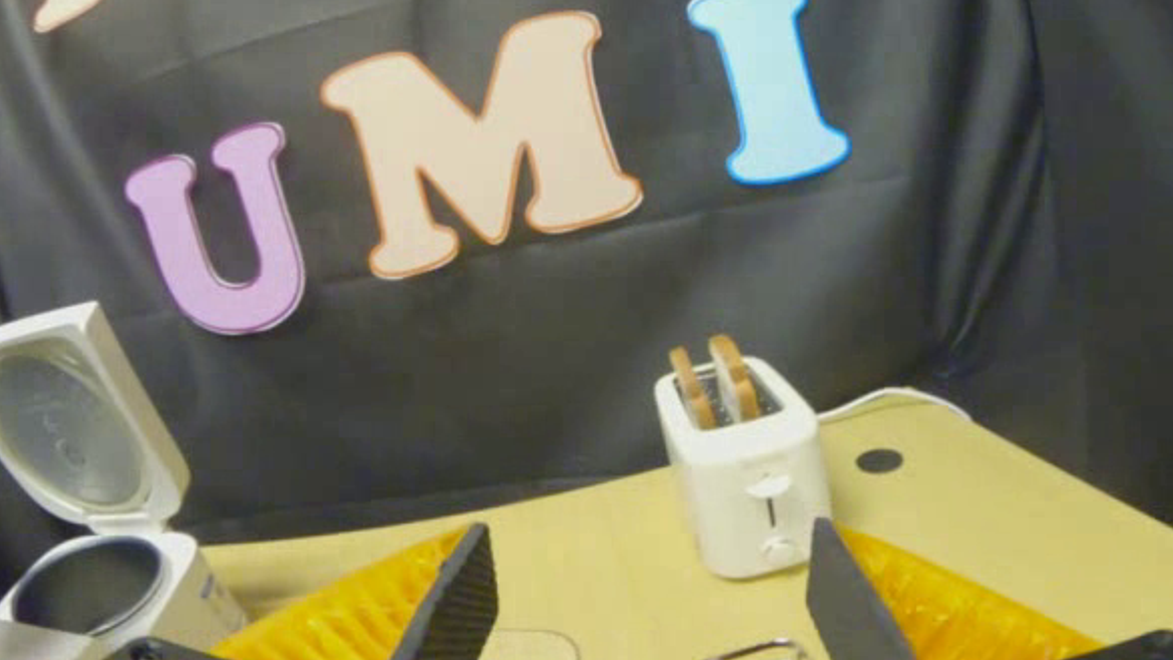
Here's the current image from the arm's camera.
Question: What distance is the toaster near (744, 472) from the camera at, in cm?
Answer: 50.8cm

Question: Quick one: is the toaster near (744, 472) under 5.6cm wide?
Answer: nope

